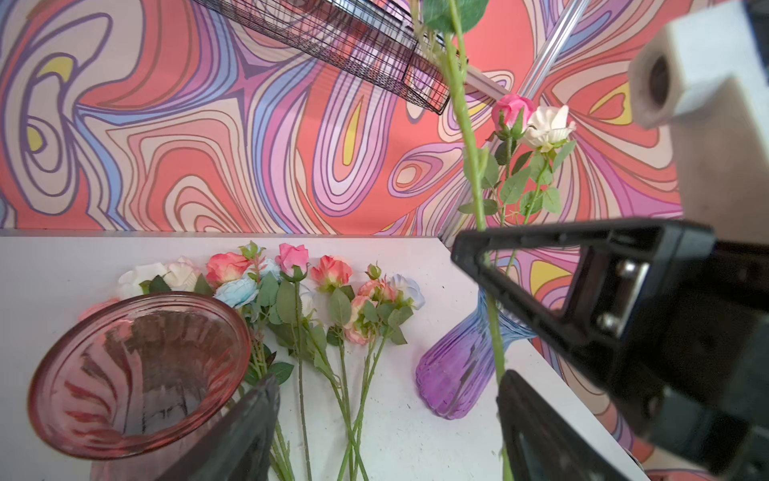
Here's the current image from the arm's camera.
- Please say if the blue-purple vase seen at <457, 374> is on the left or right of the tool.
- For the blue-purple vase seen at <457, 374>, it's right.
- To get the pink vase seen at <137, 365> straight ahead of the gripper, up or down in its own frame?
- Move the gripper down.
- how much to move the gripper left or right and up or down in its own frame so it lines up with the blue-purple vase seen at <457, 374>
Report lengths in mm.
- Move 110mm right and 267mm down.
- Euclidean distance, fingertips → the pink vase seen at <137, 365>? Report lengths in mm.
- 203mm in a straight line.
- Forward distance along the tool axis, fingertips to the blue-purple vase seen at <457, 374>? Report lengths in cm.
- 21.1cm forward.
